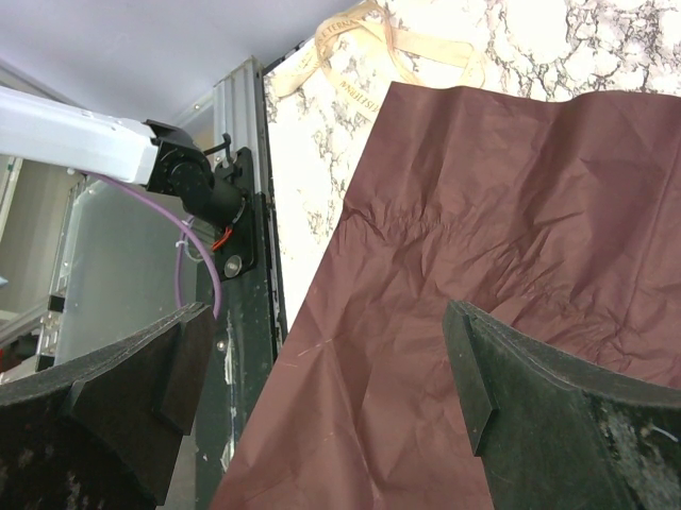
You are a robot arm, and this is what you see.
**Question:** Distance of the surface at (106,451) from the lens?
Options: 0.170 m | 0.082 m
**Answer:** 0.082 m

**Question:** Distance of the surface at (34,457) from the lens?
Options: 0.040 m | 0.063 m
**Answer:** 0.063 m

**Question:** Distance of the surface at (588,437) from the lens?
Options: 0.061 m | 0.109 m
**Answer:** 0.061 m

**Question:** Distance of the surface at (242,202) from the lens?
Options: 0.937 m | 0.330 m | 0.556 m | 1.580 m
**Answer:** 0.556 m

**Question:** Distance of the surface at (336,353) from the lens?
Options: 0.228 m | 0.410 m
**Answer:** 0.410 m

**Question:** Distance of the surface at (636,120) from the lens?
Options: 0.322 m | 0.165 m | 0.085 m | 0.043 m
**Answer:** 0.322 m

